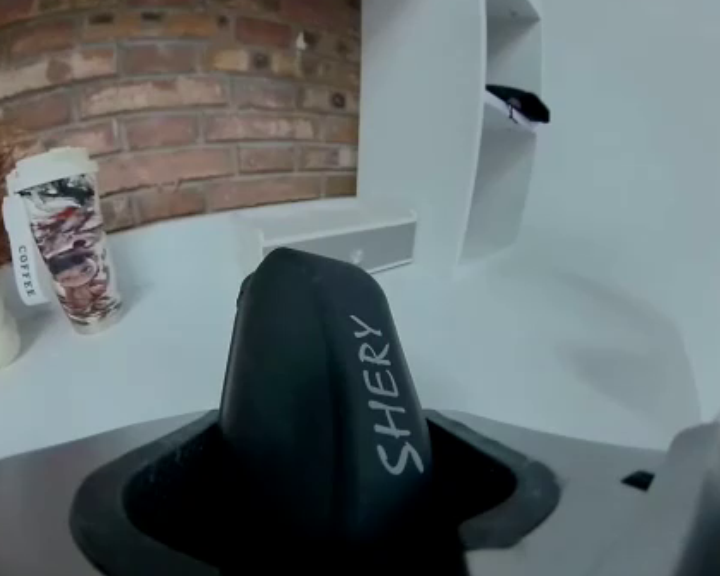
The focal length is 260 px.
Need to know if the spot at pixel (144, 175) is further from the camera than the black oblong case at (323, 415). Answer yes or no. Yes
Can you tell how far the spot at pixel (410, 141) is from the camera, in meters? 0.362 meters, roughly.
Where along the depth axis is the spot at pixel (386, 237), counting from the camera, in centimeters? Close to 35.4 centimeters.
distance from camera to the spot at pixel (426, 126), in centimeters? Estimated at 33.5 centimeters.
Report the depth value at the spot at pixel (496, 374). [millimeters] The camera is 206 millimeters from the spot at pixel (496, 374).
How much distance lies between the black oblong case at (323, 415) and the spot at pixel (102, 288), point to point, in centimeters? My estimate is 26.6 centimeters.
